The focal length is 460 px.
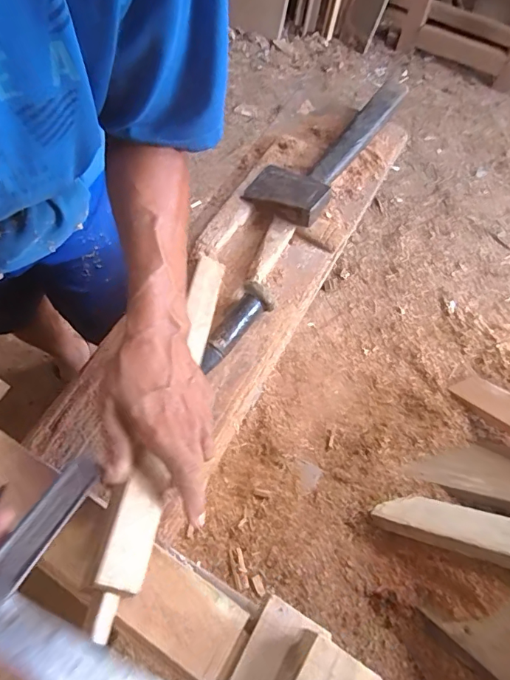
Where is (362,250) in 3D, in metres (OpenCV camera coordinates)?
(0.344, -0.287, 1.459)

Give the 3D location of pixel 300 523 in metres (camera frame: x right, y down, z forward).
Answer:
(0.099, 0.407, 1.029)

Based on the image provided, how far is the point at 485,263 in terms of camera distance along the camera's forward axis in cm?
144.9

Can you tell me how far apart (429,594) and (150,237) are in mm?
872

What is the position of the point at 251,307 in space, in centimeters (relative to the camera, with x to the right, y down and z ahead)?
(-0.5, -4.1, 56.2)

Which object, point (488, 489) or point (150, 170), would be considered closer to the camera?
point (150, 170)

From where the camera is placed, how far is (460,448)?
1119 mm

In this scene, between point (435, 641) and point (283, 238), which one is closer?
point (283, 238)

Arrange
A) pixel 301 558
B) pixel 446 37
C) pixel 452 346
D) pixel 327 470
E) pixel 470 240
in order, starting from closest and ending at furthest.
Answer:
pixel 301 558 → pixel 327 470 → pixel 452 346 → pixel 470 240 → pixel 446 37

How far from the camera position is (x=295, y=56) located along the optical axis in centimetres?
175.6

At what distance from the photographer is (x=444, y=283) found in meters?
1.414

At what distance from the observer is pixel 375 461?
1104mm

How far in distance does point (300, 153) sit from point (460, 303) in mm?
900

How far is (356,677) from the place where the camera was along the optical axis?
14.41 inches

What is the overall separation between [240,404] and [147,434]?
202mm

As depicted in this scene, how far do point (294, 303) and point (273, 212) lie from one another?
13.7cm

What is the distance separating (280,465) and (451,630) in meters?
0.446

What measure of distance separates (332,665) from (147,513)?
0.186 meters

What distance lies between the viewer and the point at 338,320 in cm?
136.0

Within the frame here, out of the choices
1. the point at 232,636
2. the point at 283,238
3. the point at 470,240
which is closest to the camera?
the point at 232,636

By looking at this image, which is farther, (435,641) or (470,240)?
(470,240)

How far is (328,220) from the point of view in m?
0.664

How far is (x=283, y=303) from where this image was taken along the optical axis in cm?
61.3
